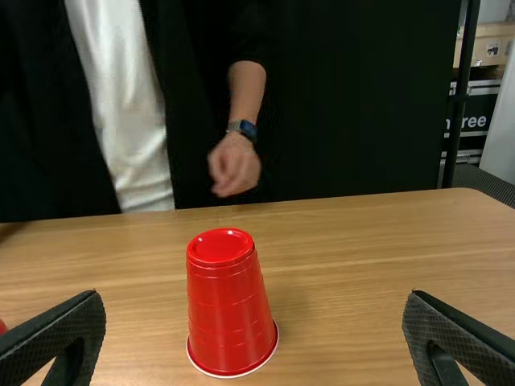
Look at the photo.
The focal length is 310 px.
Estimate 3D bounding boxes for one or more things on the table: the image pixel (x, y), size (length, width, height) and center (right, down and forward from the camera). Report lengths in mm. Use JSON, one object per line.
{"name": "red plastic cup", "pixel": [233, 332], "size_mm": [71, 70, 113], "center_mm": [-27, 106, 291]}

